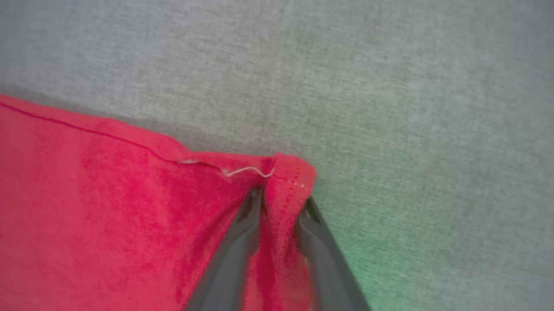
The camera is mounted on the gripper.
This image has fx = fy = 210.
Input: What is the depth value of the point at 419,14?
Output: 10.1 cm
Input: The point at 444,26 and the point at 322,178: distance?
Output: 9.6 cm
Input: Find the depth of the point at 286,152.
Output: 9.7 cm
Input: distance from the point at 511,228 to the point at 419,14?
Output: 11.3 cm
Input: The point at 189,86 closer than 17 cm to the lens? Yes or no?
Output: Yes
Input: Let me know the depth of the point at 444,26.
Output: 10.0 cm
